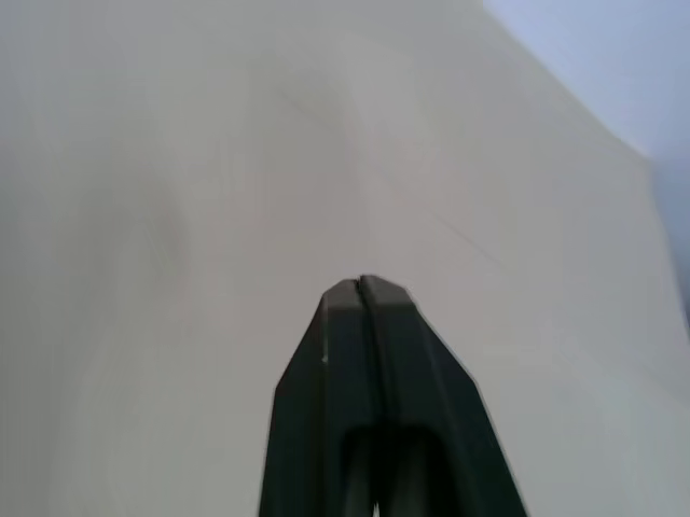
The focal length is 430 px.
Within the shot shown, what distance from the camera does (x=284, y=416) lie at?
0.201 ft

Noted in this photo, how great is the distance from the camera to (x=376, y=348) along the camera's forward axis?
67 millimetres

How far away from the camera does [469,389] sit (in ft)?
0.211

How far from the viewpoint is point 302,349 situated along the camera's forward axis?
6.9cm

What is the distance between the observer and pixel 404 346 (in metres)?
0.067

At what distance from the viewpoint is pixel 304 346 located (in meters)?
0.069
